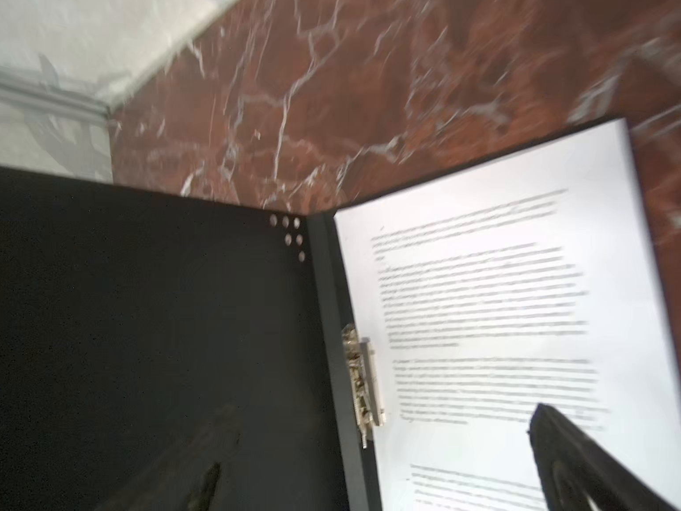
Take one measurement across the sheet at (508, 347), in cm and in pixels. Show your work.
Real size ≈ 20.3 cm
Edge pixels: (378, 375), (665, 314)
Size in the image = sqrt((665 - 378)^2 + (375 - 314)^2) = 293 px
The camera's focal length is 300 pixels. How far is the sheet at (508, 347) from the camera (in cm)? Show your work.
Distance from the camera = focal length * real size / size in the image = 300 * 20.3 / 293 = 20.8 cm
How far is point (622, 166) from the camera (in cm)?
17.9
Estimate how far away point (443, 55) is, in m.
0.232
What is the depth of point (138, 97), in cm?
49.6
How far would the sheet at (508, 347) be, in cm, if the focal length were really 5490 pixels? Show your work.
Distance from the camera = focal length * real size / size in the image = 5490 * 20.3 / 293 = 380.4 cm
